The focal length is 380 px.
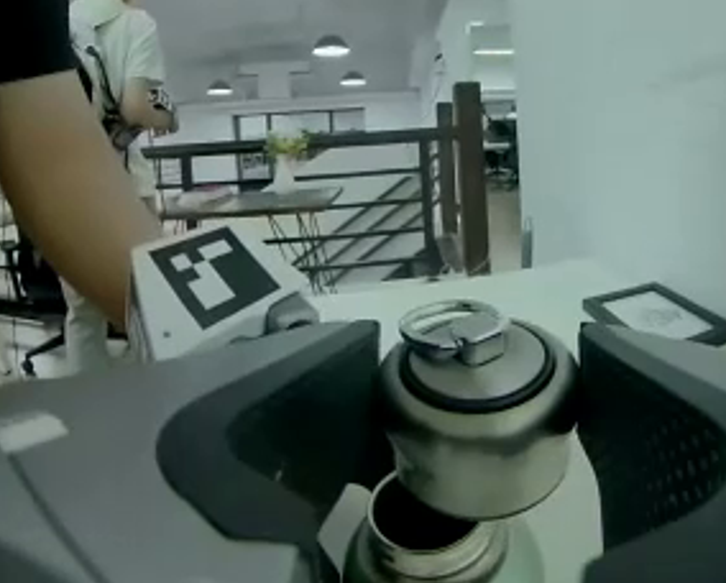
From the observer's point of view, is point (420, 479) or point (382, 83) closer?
point (420, 479)

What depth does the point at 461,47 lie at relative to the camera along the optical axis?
3.78 metres

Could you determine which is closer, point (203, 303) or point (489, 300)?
point (203, 303)

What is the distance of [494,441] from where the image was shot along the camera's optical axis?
0.293 ft

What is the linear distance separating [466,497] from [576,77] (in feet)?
2.22

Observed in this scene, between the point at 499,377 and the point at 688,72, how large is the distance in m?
0.43

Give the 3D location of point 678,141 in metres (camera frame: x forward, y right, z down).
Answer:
(0.320, 0.357, -0.148)

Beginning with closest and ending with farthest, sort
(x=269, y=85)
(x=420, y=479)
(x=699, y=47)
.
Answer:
(x=420, y=479) < (x=699, y=47) < (x=269, y=85)

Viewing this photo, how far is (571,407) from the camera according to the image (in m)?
0.09

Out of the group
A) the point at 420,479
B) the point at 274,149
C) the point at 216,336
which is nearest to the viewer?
the point at 420,479

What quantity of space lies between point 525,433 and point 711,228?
0.40m

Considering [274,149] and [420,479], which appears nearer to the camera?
[420,479]

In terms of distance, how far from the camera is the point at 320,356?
90 millimetres

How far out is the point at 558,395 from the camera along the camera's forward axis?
0.09 meters

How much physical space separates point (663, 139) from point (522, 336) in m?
0.44

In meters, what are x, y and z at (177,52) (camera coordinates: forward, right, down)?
(4.962, -2.942, -3.166)

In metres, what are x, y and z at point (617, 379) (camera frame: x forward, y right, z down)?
(0.075, 0.052, 0.023)

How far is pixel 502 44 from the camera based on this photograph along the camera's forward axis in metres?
3.87

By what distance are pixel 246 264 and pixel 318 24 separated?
18.398 feet

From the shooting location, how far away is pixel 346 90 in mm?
5335

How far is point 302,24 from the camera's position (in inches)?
178.13

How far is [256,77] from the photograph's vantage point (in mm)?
5292

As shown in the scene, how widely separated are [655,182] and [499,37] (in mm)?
4742
